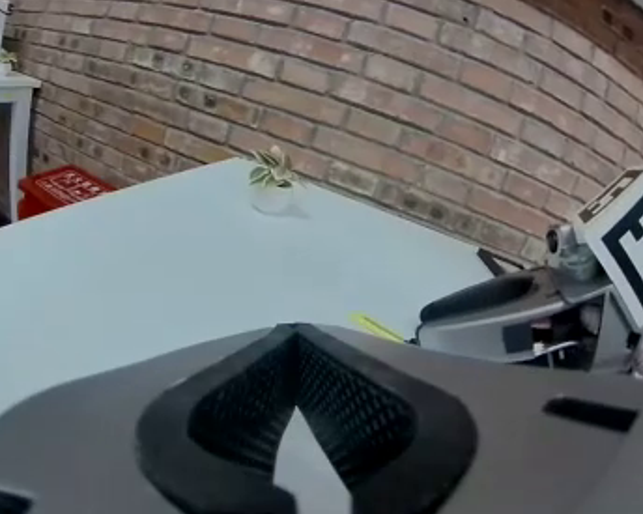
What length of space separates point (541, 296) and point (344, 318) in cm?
15.1

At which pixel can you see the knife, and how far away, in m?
(378, 328), 0.253 m

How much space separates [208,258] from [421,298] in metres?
0.238

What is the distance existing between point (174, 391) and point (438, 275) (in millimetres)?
387

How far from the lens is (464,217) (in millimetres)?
589

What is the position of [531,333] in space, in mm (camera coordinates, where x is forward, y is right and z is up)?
(161, 129, -53)

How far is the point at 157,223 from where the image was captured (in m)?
0.261

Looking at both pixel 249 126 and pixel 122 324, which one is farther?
pixel 249 126

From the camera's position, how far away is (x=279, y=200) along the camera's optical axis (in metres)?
0.362

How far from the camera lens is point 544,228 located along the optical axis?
578 mm

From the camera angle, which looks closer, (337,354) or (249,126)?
(337,354)

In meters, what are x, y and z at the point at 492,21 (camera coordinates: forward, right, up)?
(0.401, 0.369, 0.444)

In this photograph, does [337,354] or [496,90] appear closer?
[337,354]

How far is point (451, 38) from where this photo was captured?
429mm

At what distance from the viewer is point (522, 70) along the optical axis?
1.436 feet

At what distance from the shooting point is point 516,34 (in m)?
0.405

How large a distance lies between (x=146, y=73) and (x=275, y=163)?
1.711 feet

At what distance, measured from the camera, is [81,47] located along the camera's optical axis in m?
0.491
